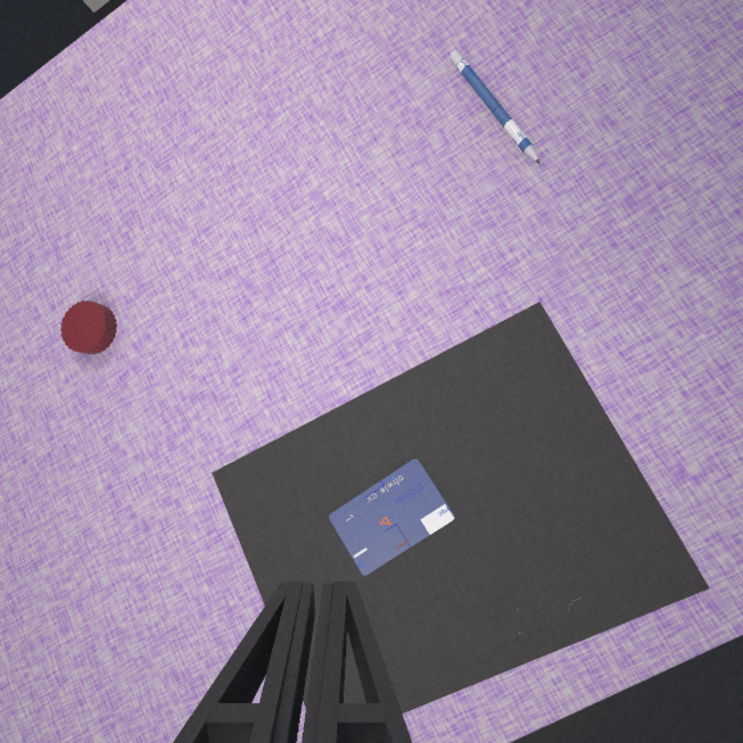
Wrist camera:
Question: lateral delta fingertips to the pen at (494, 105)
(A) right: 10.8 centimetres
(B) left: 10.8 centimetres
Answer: (A) right: 10.8 centimetres

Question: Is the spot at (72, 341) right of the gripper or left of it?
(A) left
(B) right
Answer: (A) left

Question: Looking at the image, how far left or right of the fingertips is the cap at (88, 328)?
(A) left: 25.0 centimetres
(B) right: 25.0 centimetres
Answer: (A) left: 25.0 centimetres

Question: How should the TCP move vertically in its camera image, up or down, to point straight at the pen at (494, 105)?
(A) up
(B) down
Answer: (A) up

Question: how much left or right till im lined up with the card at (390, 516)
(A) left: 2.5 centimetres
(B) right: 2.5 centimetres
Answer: (B) right: 2.5 centimetres

